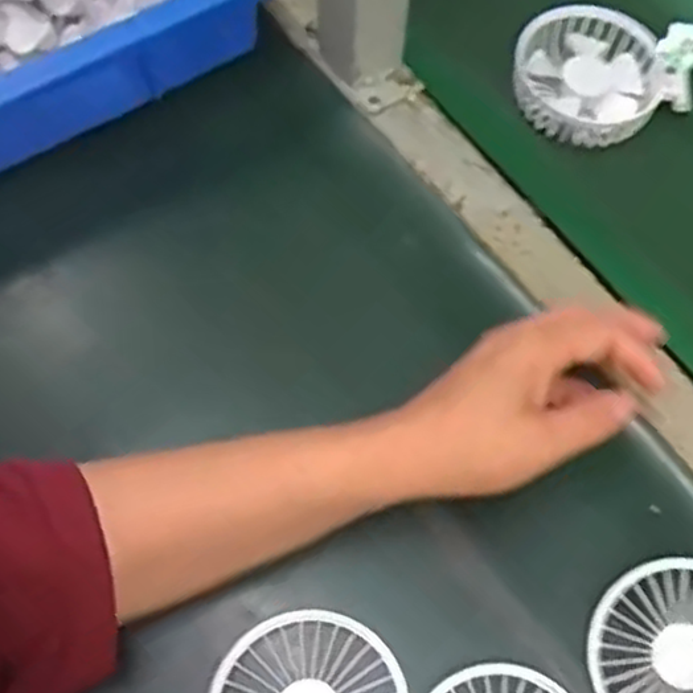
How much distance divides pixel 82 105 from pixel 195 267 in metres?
0.125

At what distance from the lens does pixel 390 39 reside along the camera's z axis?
1.737 feet

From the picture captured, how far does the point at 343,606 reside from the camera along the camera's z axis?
1.410ft

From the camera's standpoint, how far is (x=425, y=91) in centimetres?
55.2

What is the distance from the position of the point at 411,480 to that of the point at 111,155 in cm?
26.8

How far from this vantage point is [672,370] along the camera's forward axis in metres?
0.469

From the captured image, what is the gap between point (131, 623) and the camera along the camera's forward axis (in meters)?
0.414

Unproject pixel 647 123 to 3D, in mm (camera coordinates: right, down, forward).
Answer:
(181, -134, 537)

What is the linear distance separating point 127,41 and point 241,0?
0.070 metres

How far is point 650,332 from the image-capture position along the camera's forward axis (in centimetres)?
45.6

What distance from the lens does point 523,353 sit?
40.0 cm

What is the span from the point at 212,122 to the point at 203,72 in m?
0.029

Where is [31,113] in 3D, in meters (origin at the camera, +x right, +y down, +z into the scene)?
(-0.160, -0.119, 0.477)

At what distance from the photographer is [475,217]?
0.525 meters

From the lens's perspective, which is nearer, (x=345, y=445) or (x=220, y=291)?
(x=345, y=445)

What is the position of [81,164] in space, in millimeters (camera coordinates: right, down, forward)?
(-150, -103, 527)

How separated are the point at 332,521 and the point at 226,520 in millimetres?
53

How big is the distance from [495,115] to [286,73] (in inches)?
5.09

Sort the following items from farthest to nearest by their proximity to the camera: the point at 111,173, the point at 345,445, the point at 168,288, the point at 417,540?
the point at 168,288, the point at 111,173, the point at 417,540, the point at 345,445

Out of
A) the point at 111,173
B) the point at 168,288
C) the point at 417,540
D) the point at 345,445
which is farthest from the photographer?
the point at 168,288

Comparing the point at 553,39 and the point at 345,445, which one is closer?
the point at 345,445

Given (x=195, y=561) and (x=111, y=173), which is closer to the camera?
(x=195, y=561)

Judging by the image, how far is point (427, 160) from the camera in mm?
541
